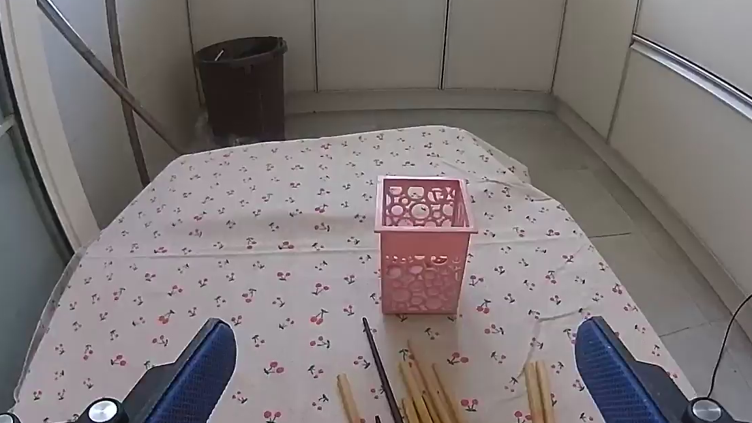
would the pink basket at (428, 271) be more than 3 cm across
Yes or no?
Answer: yes
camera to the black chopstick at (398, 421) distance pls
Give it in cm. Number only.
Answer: 28.2
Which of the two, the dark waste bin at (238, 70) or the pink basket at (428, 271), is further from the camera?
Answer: dark waste bin
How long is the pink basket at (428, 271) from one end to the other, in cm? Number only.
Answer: 12.0
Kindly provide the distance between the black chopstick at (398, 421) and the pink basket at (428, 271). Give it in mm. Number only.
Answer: 122
